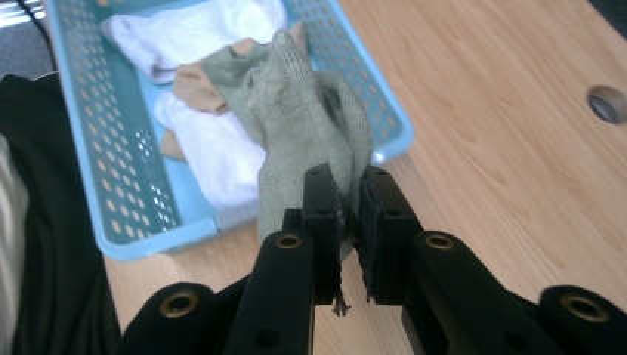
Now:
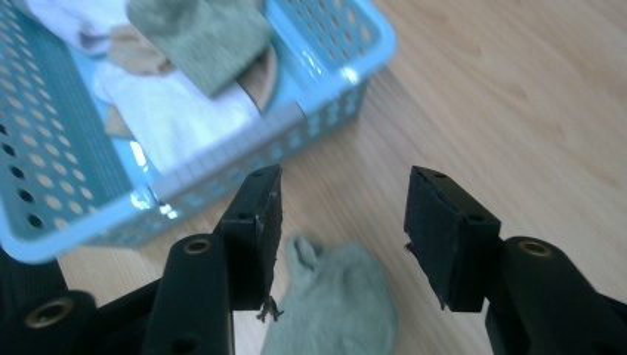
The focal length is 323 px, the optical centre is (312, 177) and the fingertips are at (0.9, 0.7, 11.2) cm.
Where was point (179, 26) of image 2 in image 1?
[242, 82]
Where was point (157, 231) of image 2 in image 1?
[195, 245]
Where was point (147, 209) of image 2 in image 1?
[210, 234]
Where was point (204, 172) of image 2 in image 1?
[258, 213]
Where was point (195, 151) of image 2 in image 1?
[237, 186]
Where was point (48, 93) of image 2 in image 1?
[118, 112]
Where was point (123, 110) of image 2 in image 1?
[181, 138]
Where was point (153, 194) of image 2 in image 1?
[216, 223]
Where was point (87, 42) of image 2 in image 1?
[157, 72]
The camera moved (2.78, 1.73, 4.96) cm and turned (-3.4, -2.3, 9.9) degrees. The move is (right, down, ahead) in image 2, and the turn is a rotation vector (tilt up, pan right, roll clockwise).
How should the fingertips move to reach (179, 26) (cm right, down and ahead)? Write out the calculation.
In image 1: (242, 82)
Lens distortion: small
With the camera's turn undone = (242, 82) rotated by (3.4, 2.3, -9.9) degrees = (237, 74)
Disparity in x = 237 - 179 = 58 px
Pixels from centre = 237 - 312 = -75 px
Depth = (focal length * move right - pixels from centre * move ahead) / disparity = (323 * 2.78 - (-75) * 4.96) / 58 = (897.94 - (-372)) / 58 = 1269.94 / 58 = 21.9 cm
Right of the camera ~ -9.1 cm
Down from the camera ~ -10.4 cm
From the fingertips = (right, down, depth) - fingertips = (-9.1, -10.4, 21.9) - (0.9, 0.7, 11.2) = (-10.0, -11.1, 10.7) cm
Between the fingers? no
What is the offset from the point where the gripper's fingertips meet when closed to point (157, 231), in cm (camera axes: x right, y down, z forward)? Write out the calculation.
In image 1: (195, 245)
Lens distortion: small
With the camera's turn undone = (195, 245) rotated by (3.4, 2.3, -9.9) degrees = (222, 242)
Disparity in x = 222 - 157 = 65 px
Pixels from centre = 222 - 312 = -90 px
Depth = (focal length * move right - pixels from centre * move ahead) / disparity = (323 * 2.78 - (-90) * 4.96) / 65 = (897.94 - (-446.4)) / 65 = 1344.34 / 65 = 20.7 cm
Right of the camera = (x - centre x) * depth / focal length = (157 - 312) * 20.7 / 323 = -9.9 cm
Down from the camera = (y - centre y) * depth / focal length = (231 - 177) * 20.7 / 323 = 3.5 cm
From the fingertips = (right, down, depth) - fingertips = (-9.9, 3.5, 20.7) - (0.9, 0.7, 11.2) = (-10.8, 2.8, 9.5) cm
Between the fingers? no
